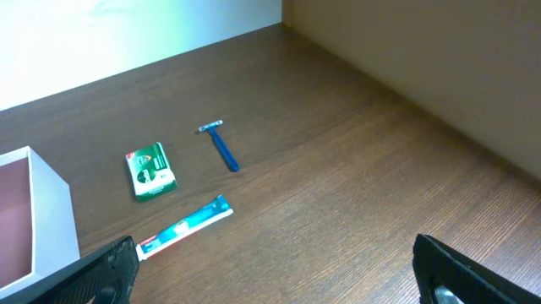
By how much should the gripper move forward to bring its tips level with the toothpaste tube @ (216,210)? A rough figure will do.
In the pointing direction, the distance still to close between the jaws and the toothpaste tube @ (216,210) is 10 inches.
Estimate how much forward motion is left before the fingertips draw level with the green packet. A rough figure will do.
The approach-axis offset between the TCP and the green packet is 11 inches.
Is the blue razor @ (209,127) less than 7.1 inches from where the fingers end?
No
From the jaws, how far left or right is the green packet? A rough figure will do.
The left-right offset of the green packet with respect to the end effector is 7 inches left.
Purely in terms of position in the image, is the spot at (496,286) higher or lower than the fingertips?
The spot at (496,286) is lower in the image.
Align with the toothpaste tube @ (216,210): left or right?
Relative to my fingers, the toothpaste tube @ (216,210) is on my left.
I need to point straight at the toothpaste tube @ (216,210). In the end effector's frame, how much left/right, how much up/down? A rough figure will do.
To line the gripper up with the toothpaste tube @ (216,210) in its own frame, it should move 3 inches left and 6 inches down.
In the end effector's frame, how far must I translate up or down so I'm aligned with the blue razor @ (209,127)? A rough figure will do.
In the end effector's frame, the vertical correction needed to align with the blue razor @ (209,127) is 4 inches down.
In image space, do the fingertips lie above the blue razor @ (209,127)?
No.
